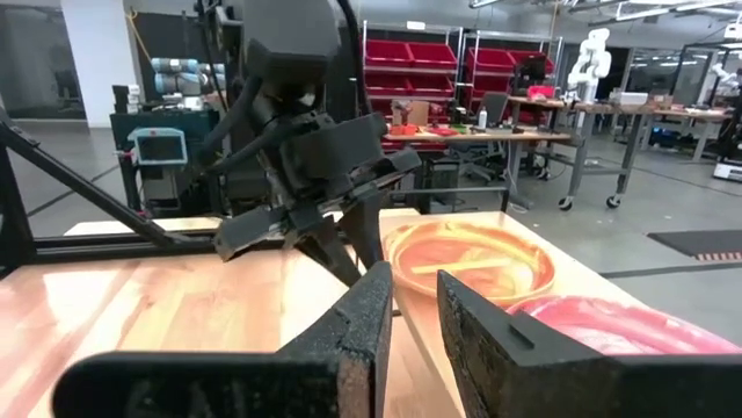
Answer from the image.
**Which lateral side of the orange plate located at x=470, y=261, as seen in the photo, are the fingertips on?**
Left.

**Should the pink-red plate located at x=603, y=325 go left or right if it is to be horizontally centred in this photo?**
Left.

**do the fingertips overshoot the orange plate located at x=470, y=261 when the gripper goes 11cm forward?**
Nope.

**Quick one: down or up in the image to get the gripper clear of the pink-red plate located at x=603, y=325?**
Up.

